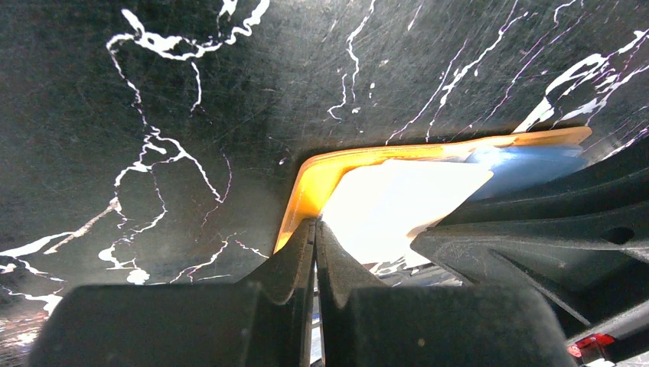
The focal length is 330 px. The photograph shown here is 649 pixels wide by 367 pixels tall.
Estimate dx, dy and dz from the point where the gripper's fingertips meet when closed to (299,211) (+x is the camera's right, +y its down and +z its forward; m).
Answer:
(-0.005, -0.008, -0.015)

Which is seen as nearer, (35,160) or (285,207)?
(35,160)

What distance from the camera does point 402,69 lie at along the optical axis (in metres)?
0.093

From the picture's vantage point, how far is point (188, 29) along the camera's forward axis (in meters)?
0.064

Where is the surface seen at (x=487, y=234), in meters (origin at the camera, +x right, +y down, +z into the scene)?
(0.076, 0.022, 0.149)

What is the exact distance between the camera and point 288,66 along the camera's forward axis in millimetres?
79

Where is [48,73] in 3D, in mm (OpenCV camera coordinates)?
(-51, -22, 62)

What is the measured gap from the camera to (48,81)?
0.063 metres

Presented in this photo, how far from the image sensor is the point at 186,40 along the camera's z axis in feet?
0.216

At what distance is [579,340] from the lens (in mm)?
146

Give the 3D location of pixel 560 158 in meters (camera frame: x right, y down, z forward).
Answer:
(0.119, -0.014, 0.161)

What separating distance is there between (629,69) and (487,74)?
0.080 meters

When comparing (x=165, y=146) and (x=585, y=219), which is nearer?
(x=165, y=146)

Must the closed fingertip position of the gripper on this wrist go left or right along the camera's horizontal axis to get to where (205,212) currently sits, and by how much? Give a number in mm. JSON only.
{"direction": "left", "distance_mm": 38}

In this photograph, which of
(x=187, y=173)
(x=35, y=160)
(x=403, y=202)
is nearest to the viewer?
(x=35, y=160)

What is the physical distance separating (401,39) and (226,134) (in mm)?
52

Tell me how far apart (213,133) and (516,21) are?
0.090 m

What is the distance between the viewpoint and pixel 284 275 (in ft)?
0.272

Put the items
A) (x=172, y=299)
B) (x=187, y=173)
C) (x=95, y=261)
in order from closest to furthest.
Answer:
1. (x=172, y=299)
2. (x=187, y=173)
3. (x=95, y=261)

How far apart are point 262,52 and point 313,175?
2.03 inches

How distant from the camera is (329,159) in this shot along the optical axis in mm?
113

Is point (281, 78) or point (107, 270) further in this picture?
point (107, 270)

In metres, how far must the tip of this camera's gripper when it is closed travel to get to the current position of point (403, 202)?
0.042

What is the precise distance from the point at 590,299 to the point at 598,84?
9.3cm

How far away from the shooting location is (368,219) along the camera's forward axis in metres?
0.154

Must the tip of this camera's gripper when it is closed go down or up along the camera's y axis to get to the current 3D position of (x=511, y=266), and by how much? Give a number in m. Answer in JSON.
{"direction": "down", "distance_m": 0.019}

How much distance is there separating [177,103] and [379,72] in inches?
2.08
